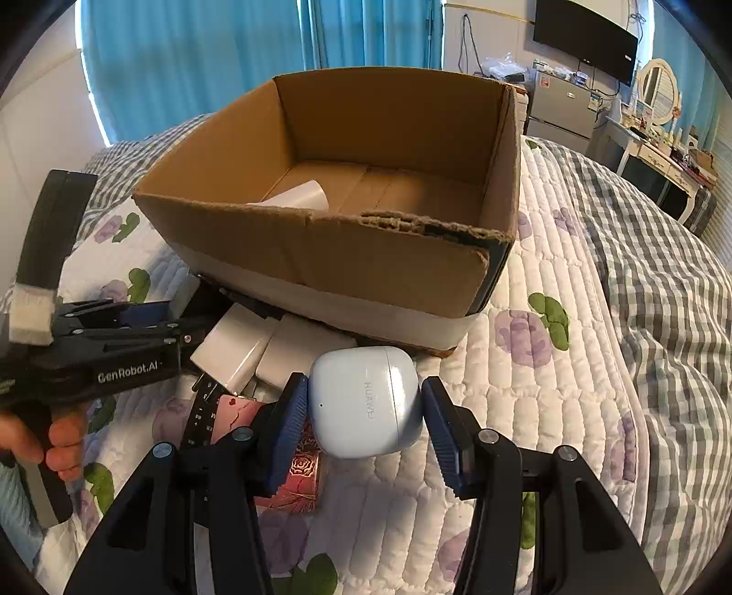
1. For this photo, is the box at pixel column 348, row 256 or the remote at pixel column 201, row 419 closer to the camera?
The box.
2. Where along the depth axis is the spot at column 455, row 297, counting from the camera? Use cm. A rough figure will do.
Approx. 10 centimeters.
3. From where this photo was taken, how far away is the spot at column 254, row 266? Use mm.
Approx. 134 millimeters.
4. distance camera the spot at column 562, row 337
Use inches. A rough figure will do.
Approx. 6 inches.
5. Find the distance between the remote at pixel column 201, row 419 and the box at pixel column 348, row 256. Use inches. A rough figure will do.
Approx. 6 inches.
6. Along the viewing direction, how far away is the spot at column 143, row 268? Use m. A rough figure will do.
Approx. 0.22 meters.
